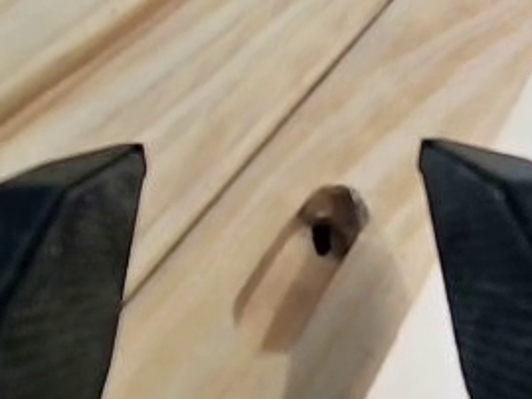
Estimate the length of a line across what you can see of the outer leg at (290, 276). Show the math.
Physical span ≈ 3.9 cm
Edge pixels: (192, 227), (398, 331)
Span in pixels = √((398 - 192)² + (331 - 227)²) = 231 px
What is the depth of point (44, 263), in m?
0.064
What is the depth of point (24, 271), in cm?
6.1
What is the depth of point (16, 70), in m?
0.113
